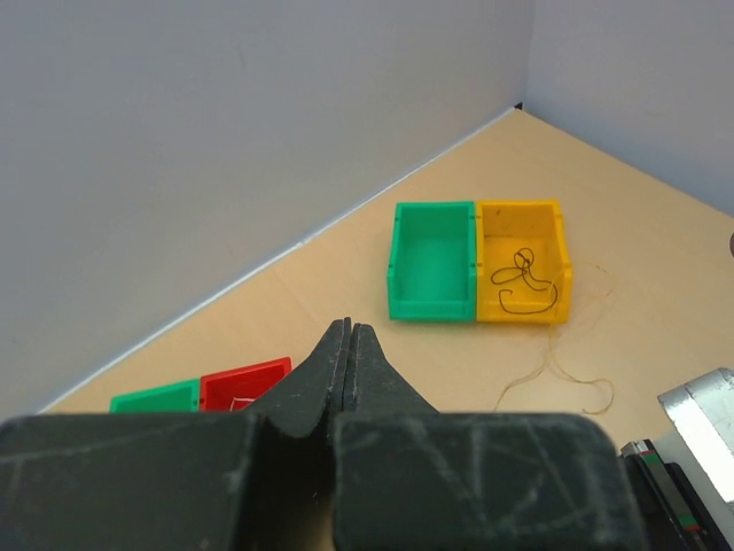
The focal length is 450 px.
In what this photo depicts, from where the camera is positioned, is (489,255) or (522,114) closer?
(489,255)

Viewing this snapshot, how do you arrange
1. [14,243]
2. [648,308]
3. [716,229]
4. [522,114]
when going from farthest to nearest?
[522,114] → [716,229] → [648,308] → [14,243]

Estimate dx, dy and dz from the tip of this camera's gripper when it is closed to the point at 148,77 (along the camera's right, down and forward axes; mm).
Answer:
(-242, -245, 347)

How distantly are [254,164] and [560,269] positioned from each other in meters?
0.451

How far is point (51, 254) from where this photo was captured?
0.551m

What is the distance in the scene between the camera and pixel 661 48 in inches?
26.14

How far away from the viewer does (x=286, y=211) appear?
2.420ft

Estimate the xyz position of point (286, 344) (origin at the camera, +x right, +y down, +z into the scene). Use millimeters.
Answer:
(-126, 94, 674)

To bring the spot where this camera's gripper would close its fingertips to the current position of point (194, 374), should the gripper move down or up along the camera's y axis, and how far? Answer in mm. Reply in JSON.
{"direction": "down", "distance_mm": 123}

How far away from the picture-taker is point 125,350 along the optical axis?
71.0cm

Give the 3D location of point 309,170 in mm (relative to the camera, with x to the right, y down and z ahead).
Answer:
(-98, -177, 715)

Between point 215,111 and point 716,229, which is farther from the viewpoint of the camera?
point 716,229

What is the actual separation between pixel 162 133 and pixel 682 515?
59.4 cm

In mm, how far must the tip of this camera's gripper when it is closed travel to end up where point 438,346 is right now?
501

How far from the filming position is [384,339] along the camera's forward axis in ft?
2.146

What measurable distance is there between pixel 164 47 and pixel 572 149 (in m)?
0.688

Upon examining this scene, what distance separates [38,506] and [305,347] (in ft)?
2.119

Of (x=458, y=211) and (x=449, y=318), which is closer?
(x=449, y=318)

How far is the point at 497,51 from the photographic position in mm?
800

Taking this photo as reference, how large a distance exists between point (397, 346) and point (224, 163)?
1.156 feet

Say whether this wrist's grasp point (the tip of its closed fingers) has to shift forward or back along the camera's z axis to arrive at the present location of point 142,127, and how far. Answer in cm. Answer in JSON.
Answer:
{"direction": "forward", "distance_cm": 37.6}

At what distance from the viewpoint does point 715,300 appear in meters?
0.609

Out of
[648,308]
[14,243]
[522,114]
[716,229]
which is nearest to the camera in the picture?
[14,243]

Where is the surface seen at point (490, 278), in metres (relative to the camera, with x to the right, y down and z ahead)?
(0.181, -0.005, 0.679)

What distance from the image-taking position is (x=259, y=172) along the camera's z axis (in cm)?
66.4

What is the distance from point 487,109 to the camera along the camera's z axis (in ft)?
2.908

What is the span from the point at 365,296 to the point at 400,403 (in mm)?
621
